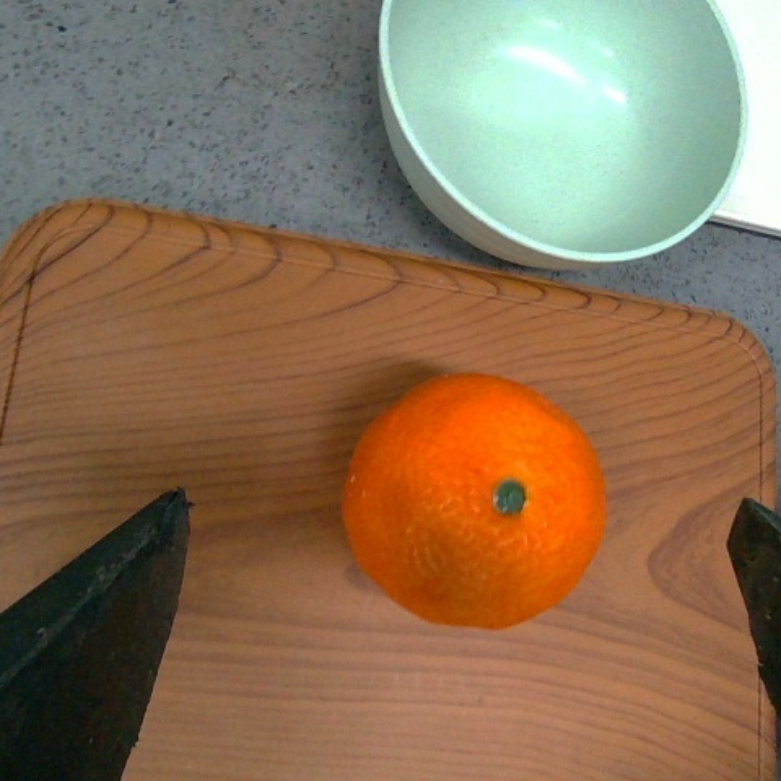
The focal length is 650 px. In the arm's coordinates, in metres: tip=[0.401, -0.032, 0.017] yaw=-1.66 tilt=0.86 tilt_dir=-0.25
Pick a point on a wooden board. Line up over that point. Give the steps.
Wooden board: at (161, 350)
Where the gripper would land: (372, 555)
Offset right in the picture: about -0.066 m
Offset up in the picture: about 0.066 m
Picture right, in the arm's axes = (cos(yaw), sin(yaw)) = (cos(-1.66), sin(-1.66)) = (-0.089, -0.996)
Picture up, in the arm's axes = (-sin(yaw), cos(yaw)) = (0.996, -0.089)
Move = offset right * picture right + offset up * picture up = -0.066 * (-0.089, -0.996) + 0.066 * (0.996, -0.089) = (0.072, 0.060) m
New position = tip + move = (0.401, -0.032) + (0.072, 0.060) = (0.473, 0.028) m
Distance to move = sqrt(0.072^2 + 0.060^2) = 0.094 m
Already lined up (within 0.02 m)? 0.094 >= 0.02, so no
